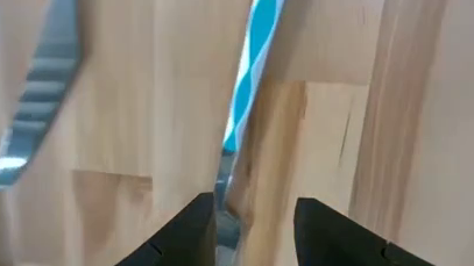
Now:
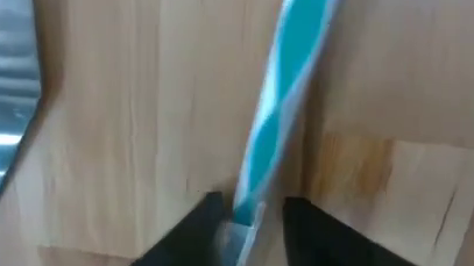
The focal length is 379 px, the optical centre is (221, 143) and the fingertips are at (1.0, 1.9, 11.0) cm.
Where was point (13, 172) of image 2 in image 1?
[55, 117]
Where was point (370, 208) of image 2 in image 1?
[296, 131]
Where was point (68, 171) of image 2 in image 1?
[94, 112]
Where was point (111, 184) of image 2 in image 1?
[123, 120]
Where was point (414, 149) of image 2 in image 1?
[319, 87]
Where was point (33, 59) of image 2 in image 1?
[73, 37]
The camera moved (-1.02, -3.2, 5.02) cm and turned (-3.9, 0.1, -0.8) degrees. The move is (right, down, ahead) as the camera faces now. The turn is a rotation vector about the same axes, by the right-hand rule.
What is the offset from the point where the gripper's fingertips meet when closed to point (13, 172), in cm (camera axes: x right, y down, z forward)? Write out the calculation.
Match in image 1: (55, 117)
Lens distortion: small
With the camera's turn undone = (55, 117) rotated by (3.9, -0.1, 0.8) degrees = (54, 89)
Parallax in y = 89 - 172 = -83 px
Pixels from centre = 89 - 143 = -54 px
Depth = (focal length · move down - pixels from centre · move ahead) / parallax = (379 · (-3.2) - (-54) · 5.02) / (-83) = (-1212.8 - (-271.08)) / (-83) = -941.72 / (-83) = 11.3 cm
Right of the camera = (x - centre x) · depth / focal length = (13 - 221) · 11.3 / 379 = -6.2 cm
Down from the camera = (y - centre y) · depth / focal length = (172 - 143) · 11.3 / 379 = 0.9 cm
From the fingertips = (right, down, depth) - fingertips = (-6.2, 0.9, 11.3) - (1.0, 1.9, 11.0) = (-7.2, -1.0, 0.3) cm
Is that point where the fingertips would close? no
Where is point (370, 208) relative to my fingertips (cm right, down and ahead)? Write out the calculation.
Match in image 1: (296, 131)
Lens distortion: small
With the camera's turn undone = (296, 131) rotated by (3.9, -0.1, 0.8) degrees = (296, 106)
Parallax in y = 106 - 208 = -102 px
Pixels from centre = 106 - 143 = -37 px
Depth = (focal length · move down - pixels from centre · move ahead) / parallax = (379 · (-3.2) - (-37) · 5.02) / (-102) = (-1212.8 - (-185.74)) / (-102) = -1027.06 / (-102) = 10.1 cm
Right of the camera = (x - centre x) · depth / focal length = (370 - 221) · 10.1 / 379 = 4.0 cm
Down from the camera = (y - centre y) · depth / focal length = (208 - 143) · 10.1 / 379 = 1.7 cm
From the fingertips = (right, down, depth) - fingertips = (4.0, 1.7, 10.1) - (1.0, 1.9, 11.0) = (3.0, -0.2, -0.9) cm
Is that point where the fingertips would close? maybe
